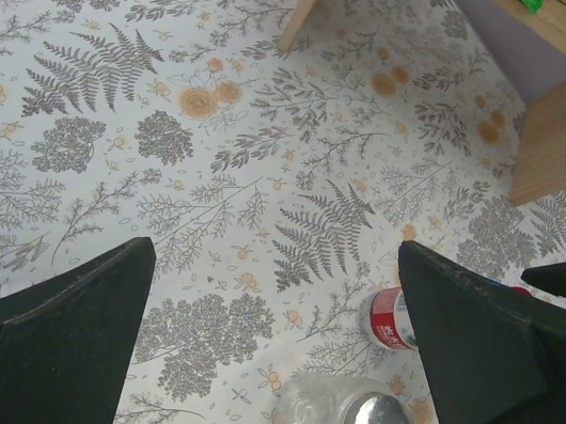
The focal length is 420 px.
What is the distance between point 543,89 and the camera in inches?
25.76

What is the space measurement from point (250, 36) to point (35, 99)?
0.257m

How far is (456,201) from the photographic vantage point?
55.2 centimetres

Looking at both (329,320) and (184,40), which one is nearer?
(329,320)

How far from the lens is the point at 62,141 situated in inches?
15.60

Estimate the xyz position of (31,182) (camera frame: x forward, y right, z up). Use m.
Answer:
(0.375, -0.229, 0.027)

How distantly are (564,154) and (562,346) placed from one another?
1.896 ft

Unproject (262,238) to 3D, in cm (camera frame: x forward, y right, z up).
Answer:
(43.9, -2.2, -2.8)

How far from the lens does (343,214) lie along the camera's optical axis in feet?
1.585

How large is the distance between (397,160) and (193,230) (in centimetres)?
27.9

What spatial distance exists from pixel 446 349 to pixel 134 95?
41.5 cm

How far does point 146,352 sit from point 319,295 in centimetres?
17.8

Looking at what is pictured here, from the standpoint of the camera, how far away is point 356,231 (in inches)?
18.99

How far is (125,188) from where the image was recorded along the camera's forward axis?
0.404 metres

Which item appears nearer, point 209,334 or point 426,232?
point 209,334

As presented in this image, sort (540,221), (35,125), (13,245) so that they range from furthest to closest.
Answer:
(540,221) > (35,125) > (13,245)

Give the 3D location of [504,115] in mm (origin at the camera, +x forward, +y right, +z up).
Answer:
(643, 344, 149)

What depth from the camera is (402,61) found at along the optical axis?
59.9 centimetres

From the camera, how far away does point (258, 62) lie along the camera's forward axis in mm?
508

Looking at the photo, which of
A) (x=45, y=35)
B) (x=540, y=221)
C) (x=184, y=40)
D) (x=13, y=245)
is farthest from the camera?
(x=540, y=221)

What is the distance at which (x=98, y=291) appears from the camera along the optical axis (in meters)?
0.107

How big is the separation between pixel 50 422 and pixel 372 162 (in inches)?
18.68
